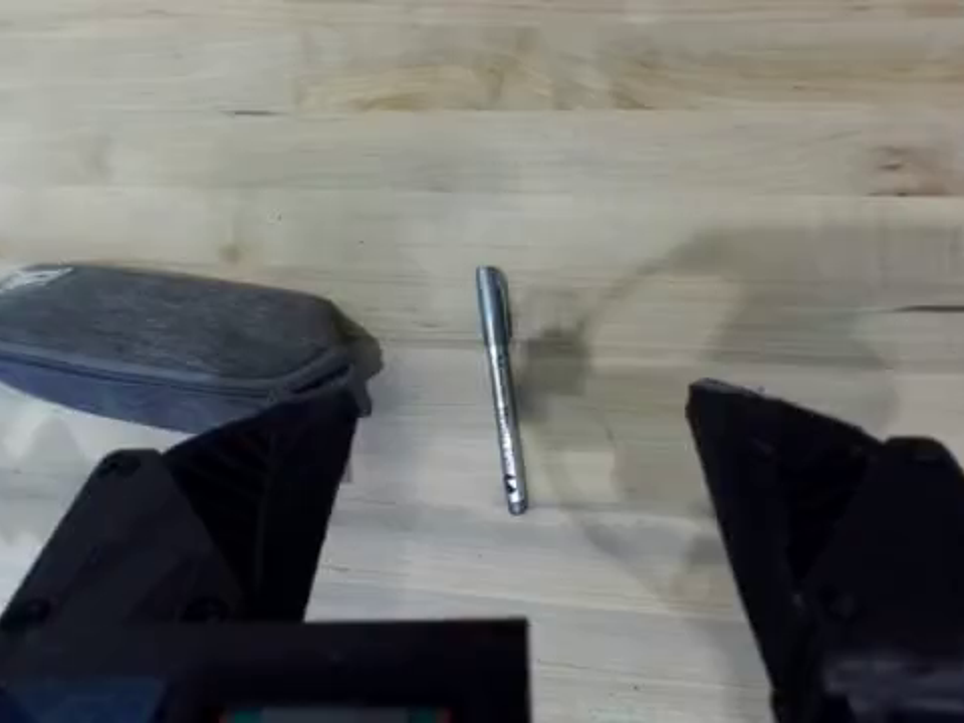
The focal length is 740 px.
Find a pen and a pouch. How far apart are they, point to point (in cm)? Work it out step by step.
Pen: pixel (493, 284), depth ≈ 41.1 cm
Pouch: pixel (149, 348), depth ≈ 36.6 cm
Gap in the image plane ≈ 17.3 cm
Depth gap = 41.1 − 36.6 = 4.5 cm
Straight-line distance = √(gap in the image plane² + depth gap²) = √(17.3² + 4.5²) = 17.9 cm
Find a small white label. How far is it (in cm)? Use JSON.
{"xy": [37, 278], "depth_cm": 42.0}
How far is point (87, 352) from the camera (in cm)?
36.4
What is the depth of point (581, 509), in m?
0.420
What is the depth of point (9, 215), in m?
0.468
